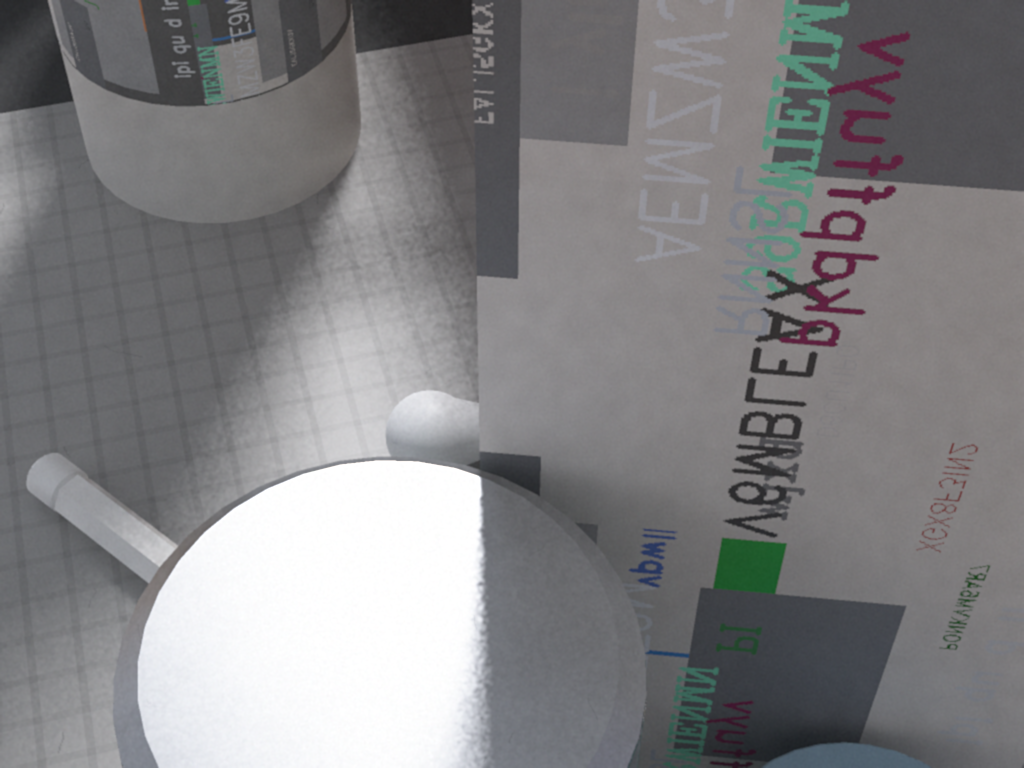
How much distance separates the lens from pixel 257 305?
41.9cm

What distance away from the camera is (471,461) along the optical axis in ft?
1.240

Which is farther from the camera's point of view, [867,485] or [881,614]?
[881,614]

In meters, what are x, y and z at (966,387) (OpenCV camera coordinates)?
(0.063, 0.000, 0.229)

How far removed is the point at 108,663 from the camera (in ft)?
1.158

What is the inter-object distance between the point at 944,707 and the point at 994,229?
118 millimetres

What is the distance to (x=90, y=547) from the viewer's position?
0.372 meters

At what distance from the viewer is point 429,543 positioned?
0.788 ft

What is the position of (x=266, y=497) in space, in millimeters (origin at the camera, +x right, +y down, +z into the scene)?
(-36, 17, 245)

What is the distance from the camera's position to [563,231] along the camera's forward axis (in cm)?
21.4

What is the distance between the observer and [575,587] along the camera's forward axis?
235mm

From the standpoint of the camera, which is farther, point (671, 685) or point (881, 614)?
point (671, 685)

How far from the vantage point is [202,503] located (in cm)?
38.0

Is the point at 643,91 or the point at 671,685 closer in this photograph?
the point at 643,91

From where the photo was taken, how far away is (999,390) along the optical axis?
0.229m

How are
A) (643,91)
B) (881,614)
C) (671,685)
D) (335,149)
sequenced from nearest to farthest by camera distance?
1. (643,91)
2. (881,614)
3. (671,685)
4. (335,149)

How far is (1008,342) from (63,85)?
0.330 meters

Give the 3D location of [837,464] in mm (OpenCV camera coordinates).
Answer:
(48, 12, 245)

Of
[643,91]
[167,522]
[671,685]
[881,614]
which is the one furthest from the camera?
[167,522]

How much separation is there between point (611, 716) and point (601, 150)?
7.6cm

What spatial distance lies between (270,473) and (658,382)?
0.557ft

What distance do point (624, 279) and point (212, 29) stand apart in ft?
0.667
